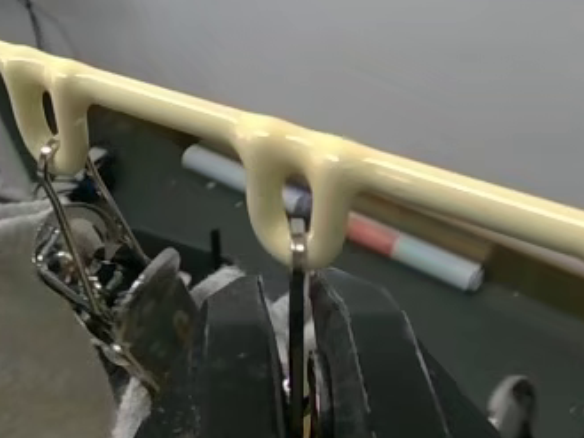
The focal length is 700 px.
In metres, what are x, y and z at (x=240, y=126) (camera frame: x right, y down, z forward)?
(-0.007, -0.013, 0.095)

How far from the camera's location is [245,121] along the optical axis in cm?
9.6

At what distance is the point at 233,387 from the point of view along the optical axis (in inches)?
2.74

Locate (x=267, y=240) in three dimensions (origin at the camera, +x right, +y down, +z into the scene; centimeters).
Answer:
(-0.4, 0.3, 9.9)

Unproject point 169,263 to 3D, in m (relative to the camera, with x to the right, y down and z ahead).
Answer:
(-0.021, 0.007, 0.115)

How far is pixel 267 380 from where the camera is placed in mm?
71

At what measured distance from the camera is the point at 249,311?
0.08 m

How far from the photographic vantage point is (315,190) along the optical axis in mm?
92

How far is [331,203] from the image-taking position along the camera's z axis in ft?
0.30

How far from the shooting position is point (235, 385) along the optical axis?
2.75 inches

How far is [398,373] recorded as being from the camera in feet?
0.24

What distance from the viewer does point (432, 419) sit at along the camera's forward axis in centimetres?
6.8
